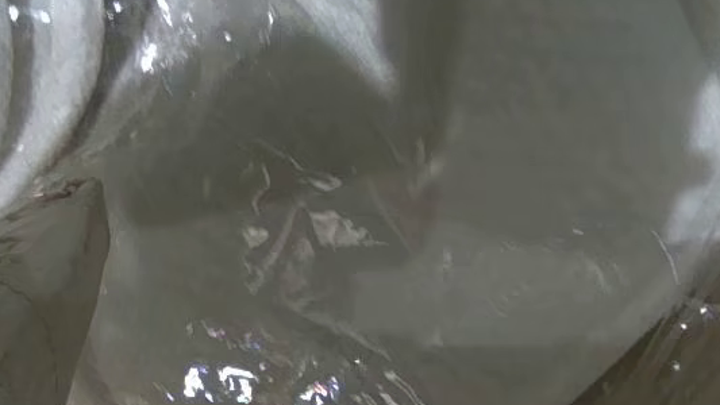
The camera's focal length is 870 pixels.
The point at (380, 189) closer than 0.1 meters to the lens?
Nope

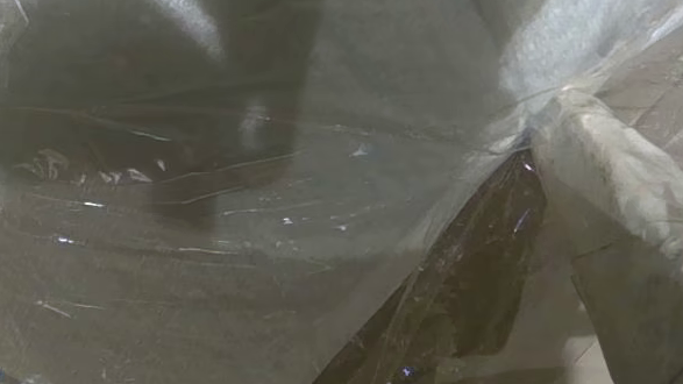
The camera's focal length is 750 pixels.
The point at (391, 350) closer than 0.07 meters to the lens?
Nope

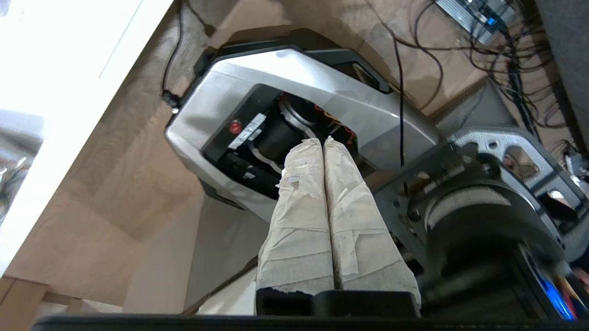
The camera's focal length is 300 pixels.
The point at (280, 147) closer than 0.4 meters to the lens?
Nope

